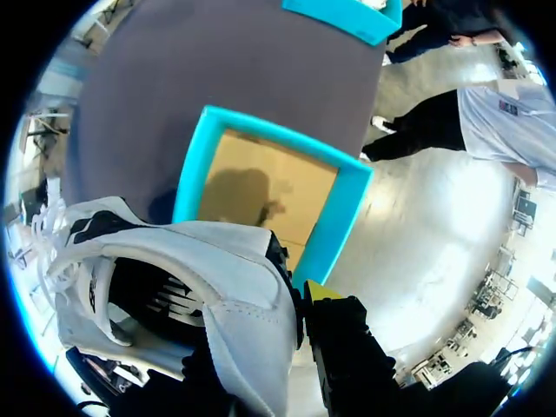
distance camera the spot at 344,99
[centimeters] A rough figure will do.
Looks like 37 cm.
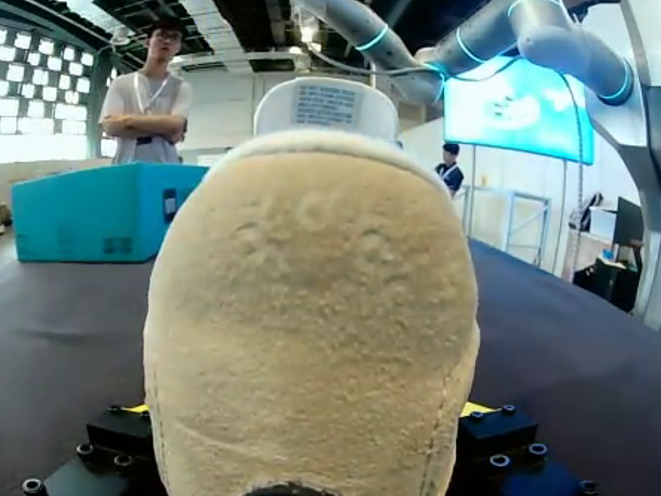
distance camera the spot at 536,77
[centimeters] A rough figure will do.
Looks like 145 cm.
